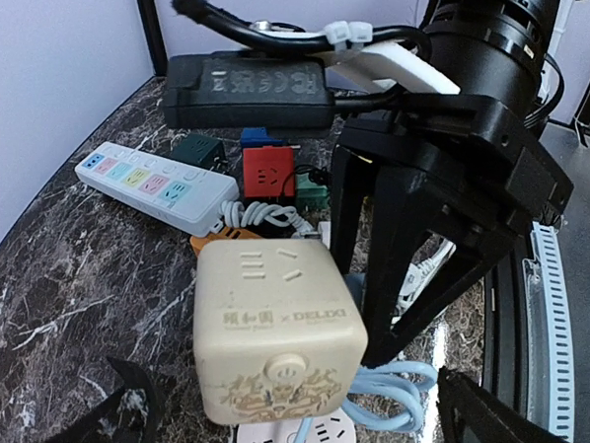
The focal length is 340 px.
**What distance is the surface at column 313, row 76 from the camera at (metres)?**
0.095 metres.

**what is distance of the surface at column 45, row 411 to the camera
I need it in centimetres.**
26.3 centimetres.

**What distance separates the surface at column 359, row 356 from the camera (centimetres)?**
10.6 centimetres.

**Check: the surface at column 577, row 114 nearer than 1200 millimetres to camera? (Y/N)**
Y.

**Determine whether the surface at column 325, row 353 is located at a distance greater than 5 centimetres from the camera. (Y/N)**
Y.

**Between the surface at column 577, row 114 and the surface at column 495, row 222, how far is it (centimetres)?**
73.9 centimetres.

